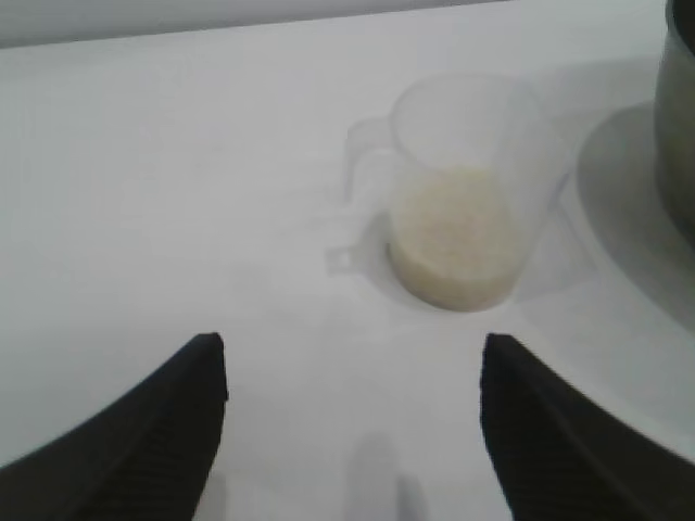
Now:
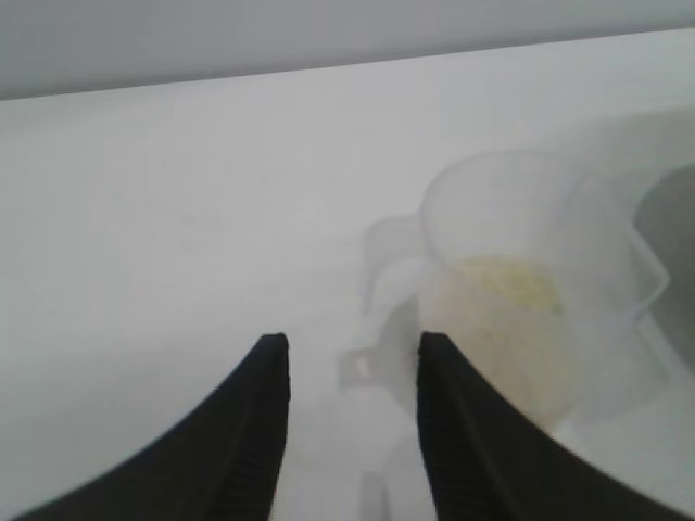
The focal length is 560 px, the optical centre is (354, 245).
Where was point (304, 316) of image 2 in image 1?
[297, 222]
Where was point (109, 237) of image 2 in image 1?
[126, 160]
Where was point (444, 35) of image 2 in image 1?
out of view
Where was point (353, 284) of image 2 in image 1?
[338, 199]
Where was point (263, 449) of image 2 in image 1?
on the gripper
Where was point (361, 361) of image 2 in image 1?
[345, 256]
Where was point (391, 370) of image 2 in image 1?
[369, 262]
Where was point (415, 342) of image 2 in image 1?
[390, 242]
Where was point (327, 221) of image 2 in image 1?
[316, 150]
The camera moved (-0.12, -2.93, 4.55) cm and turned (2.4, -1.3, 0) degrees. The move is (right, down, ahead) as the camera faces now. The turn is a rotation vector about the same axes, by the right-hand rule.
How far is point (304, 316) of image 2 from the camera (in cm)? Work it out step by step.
Same point in image 1: (297, 222)
Lens distortion: small
Corrected for the turn = (297, 222) rotated by (-2.4, 1.3, 0) degrees = (310, 245)
Shift in y = 245 - 316 = -71 px
Pixels from centre = 245 - 245 = 0 px
Depth = (focal length × move down - pixels from centre × move ahead) / shift = (560 × (-2.93) - 0 × 4.55) / (-71) = (-1640.8 - 0) / (-71) = -1640.8 / (-71) = 23.1 cm
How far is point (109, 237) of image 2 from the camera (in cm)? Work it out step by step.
Same point in image 1: (126, 160)
Lens distortion: small
Corrected for the turn = (126, 160) rotated by (-2.4, 1.3, 0) degrees = (142, 185)
Shift in y = 185 - 237 = -52 px
Pixels from centre = 185 - 245 = -60 px
Depth = (focal length × move down - pixels from centre × move ahead) / shift = (560 × (-2.93) - (-60) × 4.55) / (-52) = (-1640.8 - (-273)) / (-52) = -1367.8 / (-52) = 26.3 cm
